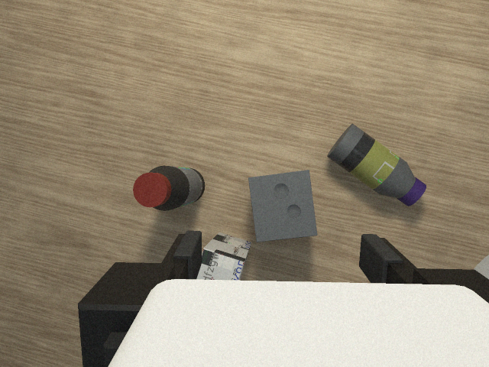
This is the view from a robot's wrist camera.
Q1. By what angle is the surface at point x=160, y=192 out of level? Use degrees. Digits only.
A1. 0

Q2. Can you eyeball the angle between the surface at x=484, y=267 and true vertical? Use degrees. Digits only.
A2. 8

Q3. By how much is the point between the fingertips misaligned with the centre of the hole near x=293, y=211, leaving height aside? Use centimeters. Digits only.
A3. 1.6

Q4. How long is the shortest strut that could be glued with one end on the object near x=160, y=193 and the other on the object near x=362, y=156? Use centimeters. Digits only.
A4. 14.6

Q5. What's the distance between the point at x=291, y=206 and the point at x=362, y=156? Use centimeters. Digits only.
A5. 9.2

